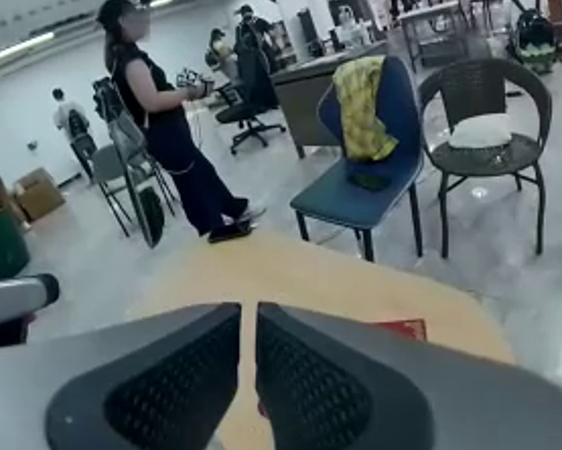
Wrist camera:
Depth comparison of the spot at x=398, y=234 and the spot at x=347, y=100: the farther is the spot at x=398, y=234.
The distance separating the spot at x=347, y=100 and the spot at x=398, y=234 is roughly 69.9 cm.
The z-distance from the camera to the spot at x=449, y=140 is 120.1 cm.
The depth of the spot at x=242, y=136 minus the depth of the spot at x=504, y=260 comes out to 220.6 cm.
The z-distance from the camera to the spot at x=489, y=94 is 107.4 cm.
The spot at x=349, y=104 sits 111.8 cm from the camera.
